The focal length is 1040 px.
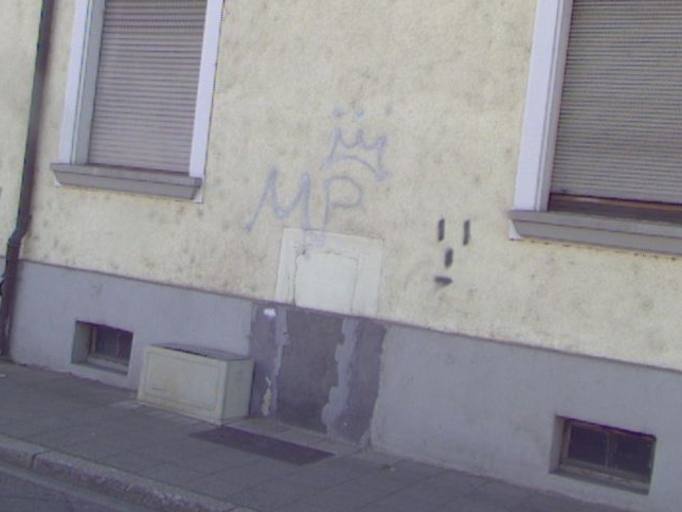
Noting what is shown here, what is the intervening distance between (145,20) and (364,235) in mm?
2758

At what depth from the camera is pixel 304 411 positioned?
7.53 meters

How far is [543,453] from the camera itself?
6.72m

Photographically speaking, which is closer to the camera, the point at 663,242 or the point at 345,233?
the point at 663,242

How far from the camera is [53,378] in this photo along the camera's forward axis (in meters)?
8.29

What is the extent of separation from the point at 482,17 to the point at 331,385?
2640 millimetres

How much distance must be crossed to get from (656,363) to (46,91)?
212 inches

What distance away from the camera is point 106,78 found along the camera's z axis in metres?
8.77

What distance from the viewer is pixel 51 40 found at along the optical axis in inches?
345

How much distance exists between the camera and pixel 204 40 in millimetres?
8107

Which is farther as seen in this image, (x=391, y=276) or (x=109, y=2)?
(x=109, y=2)

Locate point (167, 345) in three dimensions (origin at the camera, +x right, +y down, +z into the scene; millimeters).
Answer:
(-1362, 669, 8078)

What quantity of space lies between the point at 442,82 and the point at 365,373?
6.56 ft

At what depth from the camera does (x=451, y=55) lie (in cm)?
715

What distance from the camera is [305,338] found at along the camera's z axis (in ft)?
24.7

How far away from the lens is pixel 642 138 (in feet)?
22.2

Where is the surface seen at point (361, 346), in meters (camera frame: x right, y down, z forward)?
(0.13, 0.60, 7.32)

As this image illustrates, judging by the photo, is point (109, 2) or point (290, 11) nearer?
point (290, 11)

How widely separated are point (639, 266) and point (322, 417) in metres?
2.39

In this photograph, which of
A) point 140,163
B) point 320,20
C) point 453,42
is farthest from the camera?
point 140,163

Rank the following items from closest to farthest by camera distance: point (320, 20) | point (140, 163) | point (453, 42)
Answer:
point (453, 42) → point (320, 20) → point (140, 163)

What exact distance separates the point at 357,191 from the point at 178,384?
6.08 ft

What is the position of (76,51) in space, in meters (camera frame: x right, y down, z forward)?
(-2.24, -1.67, 8.68)
